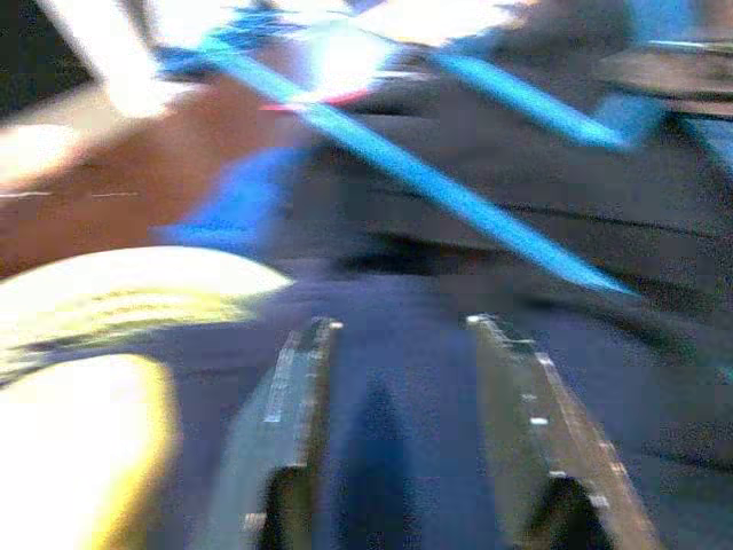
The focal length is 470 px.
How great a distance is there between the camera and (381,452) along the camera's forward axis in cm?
10.8

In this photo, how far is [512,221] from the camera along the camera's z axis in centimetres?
16.1

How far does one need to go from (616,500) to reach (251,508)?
4.8cm

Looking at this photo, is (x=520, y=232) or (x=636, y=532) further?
(x=520, y=232)

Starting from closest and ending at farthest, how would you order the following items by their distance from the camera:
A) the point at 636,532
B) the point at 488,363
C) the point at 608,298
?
1. the point at 636,532
2. the point at 488,363
3. the point at 608,298

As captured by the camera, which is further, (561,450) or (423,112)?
(423,112)

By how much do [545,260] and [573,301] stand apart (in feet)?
0.058

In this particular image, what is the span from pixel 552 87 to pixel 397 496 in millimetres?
164

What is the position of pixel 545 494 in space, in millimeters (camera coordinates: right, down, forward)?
(26, 32, 68)

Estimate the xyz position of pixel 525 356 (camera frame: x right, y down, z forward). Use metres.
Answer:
(0.028, 0.015, 0.085)

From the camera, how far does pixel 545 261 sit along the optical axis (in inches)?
5.97

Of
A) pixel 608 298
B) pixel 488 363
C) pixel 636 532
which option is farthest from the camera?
pixel 608 298

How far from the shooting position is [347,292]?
0.154m

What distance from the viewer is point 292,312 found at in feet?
0.495

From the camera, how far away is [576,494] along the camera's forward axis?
2.55 inches

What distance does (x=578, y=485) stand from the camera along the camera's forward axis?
0.213ft

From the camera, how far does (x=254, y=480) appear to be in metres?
0.064

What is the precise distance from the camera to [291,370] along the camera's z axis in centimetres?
8.3

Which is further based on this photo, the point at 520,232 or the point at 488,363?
the point at 520,232

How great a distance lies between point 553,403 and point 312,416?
0.128 feet

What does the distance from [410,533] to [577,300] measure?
8.5 centimetres

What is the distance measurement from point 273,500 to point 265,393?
0.73 inches

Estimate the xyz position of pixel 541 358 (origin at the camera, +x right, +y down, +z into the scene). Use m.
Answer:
(0.031, 0.015, 0.084)
